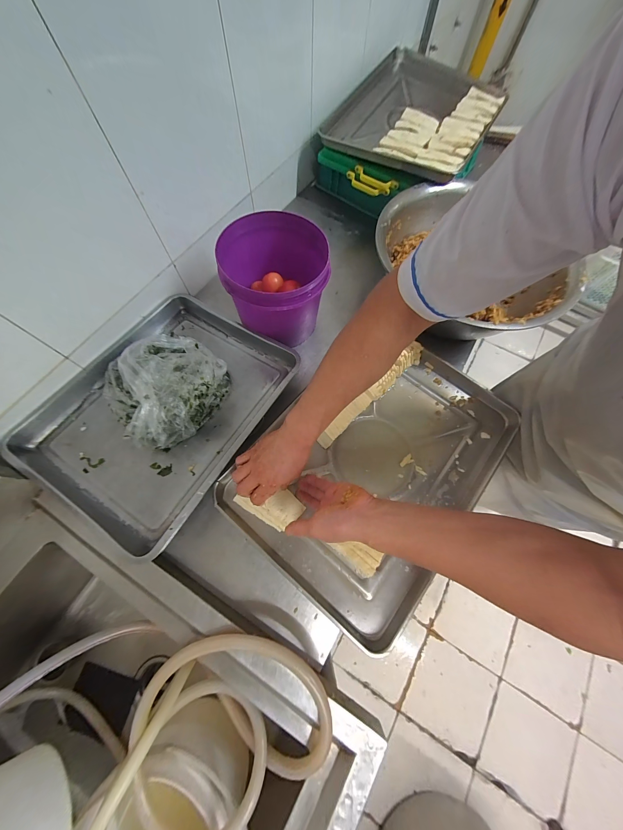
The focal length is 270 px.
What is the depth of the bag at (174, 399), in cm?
53.4
